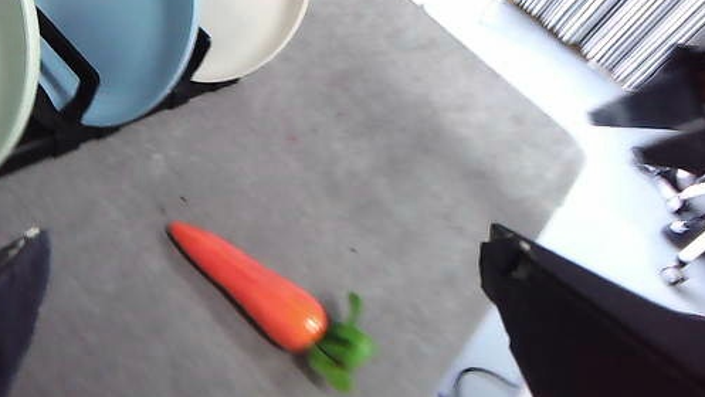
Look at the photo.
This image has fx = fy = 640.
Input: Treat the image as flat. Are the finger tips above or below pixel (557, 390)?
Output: above
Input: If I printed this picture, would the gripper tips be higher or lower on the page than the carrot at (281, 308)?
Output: higher
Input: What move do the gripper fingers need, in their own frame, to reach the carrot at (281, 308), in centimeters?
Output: 1.0 centimeters right; 23.0 centimeters down; 28.7 centimeters forward
